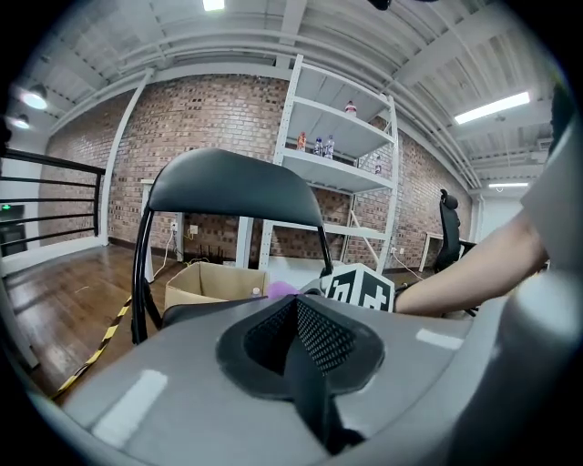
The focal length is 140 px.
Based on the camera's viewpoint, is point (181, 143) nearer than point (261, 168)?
No

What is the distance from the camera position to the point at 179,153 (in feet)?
3.736

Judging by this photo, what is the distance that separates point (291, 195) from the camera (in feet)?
1.272

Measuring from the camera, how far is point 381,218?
1.711 m

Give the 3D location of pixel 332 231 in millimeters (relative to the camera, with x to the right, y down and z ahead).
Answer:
(265, 13, 885)

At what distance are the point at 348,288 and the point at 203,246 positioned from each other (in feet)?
5.020

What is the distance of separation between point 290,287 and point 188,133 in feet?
6.133

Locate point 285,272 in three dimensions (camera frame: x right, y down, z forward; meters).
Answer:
(-0.050, 0.346, 1.073)

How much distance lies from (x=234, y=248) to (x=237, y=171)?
120.5cm

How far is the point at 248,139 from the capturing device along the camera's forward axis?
50.10 inches

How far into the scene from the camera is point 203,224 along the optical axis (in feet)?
4.200

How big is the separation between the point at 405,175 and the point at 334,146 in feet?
4.686

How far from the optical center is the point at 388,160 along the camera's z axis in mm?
1650

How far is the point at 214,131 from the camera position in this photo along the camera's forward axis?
1.187 m

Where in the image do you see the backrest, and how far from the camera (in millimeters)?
(232, 182), 304 millimeters

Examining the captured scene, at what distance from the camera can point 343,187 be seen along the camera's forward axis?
54.37 inches

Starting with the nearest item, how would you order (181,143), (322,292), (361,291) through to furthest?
(361,291) → (322,292) → (181,143)

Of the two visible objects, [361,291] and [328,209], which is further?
[328,209]
